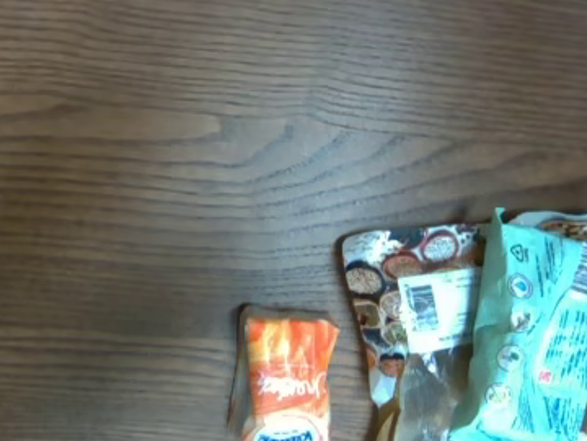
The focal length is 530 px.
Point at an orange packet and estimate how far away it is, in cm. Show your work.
Location: (286, 345)
Edge pixels: (235, 377), (326, 386)
Size in pixels = sqrt((326 - 235)^2 + (386 - 377)^2) = 91 px
True size ≈ 4.9 cm
Depth = focal length * true size / size in pixels = 530 * 4.9 / 91 = 28.5 cm
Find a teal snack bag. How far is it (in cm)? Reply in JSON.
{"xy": [547, 273], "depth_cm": 26.0}
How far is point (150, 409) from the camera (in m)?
0.305
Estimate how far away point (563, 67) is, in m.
0.293
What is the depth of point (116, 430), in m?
0.306
